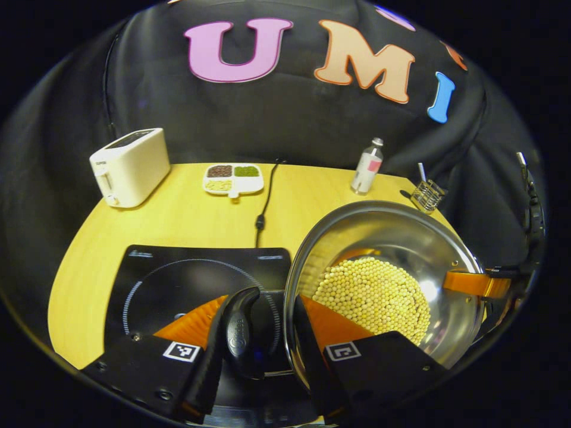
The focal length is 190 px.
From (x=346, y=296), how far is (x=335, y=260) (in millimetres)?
48

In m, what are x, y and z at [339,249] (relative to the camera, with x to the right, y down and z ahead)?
(0.061, 0.045, 0.201)

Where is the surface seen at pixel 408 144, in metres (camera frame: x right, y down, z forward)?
(0.473, -0.291, 0.560)

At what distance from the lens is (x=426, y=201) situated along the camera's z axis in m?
0.496

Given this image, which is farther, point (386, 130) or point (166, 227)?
point (386, 130)

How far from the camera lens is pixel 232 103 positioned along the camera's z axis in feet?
1.527

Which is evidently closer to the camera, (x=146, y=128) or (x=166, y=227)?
(x=166, y=227)

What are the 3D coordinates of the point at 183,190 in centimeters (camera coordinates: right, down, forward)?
(-25.9, -7.0, 43.3)

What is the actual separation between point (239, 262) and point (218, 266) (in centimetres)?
3.0

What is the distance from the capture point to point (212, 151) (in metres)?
0.582

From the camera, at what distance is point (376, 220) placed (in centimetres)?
19.9

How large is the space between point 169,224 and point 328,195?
1.309 ft

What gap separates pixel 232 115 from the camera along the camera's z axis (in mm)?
496

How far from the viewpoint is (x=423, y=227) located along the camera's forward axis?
0.196 m

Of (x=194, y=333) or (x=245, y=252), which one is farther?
(x=245, y=252)

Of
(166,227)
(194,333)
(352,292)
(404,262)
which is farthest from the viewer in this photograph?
(166,227)

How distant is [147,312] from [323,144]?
0.653 meters

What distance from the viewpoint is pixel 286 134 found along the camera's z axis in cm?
55.4

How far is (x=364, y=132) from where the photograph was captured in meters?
0.535

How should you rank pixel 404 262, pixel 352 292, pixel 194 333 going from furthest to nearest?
pixel 404 262 → pixel 352 292 → pixel 194 333

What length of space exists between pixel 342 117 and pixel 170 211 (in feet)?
1.857

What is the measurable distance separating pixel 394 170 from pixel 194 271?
30.07 inches

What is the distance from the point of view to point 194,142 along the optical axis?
54.7 cm
